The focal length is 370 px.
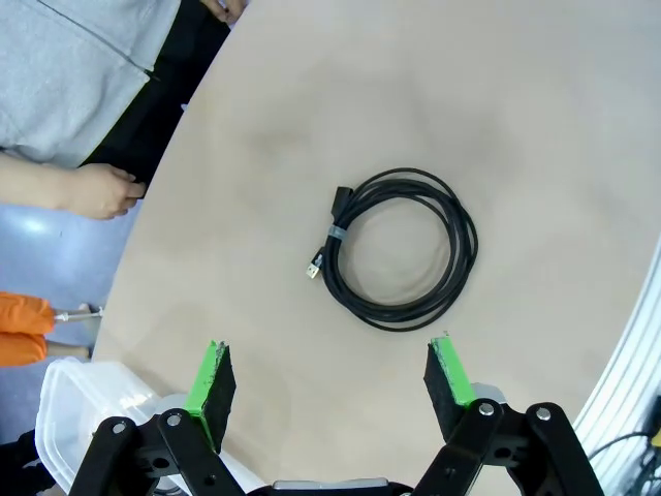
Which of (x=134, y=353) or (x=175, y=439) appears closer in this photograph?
(x=175, y=439)

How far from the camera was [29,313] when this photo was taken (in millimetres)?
1149

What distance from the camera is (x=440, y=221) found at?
371mm

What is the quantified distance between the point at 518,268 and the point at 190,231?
377 millimetres

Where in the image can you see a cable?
[398, 249]

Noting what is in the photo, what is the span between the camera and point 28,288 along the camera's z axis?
5.645ft

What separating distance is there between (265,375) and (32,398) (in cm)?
238.1

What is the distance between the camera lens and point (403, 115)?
0.381m

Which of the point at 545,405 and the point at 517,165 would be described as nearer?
the point at 545,405

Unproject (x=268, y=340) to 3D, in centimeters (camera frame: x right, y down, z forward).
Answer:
(-7.0, 9.7, 41.0)

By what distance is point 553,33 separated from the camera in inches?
13.38

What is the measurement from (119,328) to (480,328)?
1.524ft

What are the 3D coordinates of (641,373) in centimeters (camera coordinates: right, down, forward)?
(36.8, 14.1, 31.3)

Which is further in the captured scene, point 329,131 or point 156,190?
point 156,190

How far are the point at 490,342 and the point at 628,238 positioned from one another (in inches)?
7.91

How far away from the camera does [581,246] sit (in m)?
0.334

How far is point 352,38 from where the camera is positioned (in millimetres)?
397

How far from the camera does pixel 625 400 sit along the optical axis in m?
0.316
